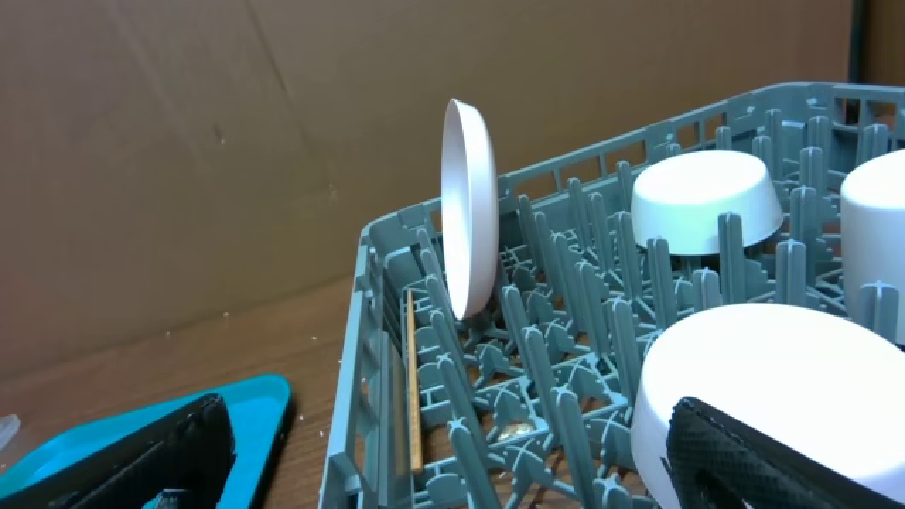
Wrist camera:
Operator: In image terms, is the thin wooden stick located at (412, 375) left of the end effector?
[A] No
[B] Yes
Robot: B
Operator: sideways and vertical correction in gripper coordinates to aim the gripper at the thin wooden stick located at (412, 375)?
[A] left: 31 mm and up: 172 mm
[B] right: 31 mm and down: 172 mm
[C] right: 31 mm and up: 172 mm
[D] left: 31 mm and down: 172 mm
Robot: D
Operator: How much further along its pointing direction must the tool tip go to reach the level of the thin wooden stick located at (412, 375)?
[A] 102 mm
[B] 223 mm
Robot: B
